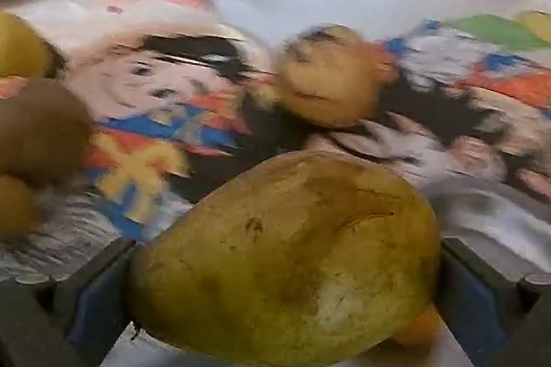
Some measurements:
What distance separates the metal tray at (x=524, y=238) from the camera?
25.7 centimetres
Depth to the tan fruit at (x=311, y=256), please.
11.5 centimetres
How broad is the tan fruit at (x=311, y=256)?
4.3 centimetres
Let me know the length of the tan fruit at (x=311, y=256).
6.1 centimetres
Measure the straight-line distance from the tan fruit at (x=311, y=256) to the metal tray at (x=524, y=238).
17.6 centimetres
